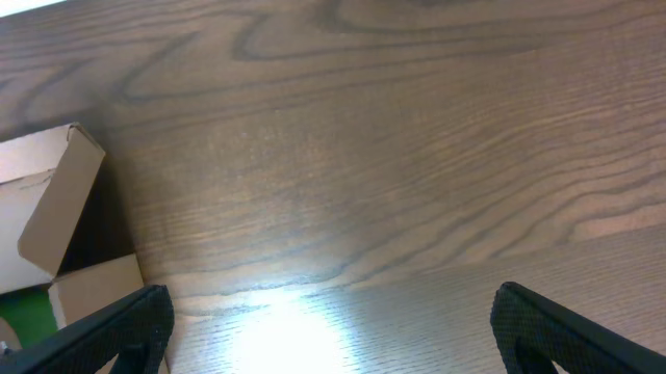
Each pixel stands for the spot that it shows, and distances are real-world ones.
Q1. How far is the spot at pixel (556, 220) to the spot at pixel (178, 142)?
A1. The distance is about 38.4 cm.

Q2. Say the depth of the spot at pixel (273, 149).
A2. 33.9 cm or so.

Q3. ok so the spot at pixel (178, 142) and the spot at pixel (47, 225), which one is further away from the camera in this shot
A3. The spot at pixel (178, 142) is further away.

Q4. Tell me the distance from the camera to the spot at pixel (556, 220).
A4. About 32.7 cm from the camera.

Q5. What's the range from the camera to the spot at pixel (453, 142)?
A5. The depth is 33.0 cm.

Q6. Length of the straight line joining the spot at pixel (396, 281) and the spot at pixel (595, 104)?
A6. approx 25.8 cm

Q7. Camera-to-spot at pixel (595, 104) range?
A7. Approximately 32.2 cm.

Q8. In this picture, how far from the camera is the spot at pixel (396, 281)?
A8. I'd estimate 33.6 cm.

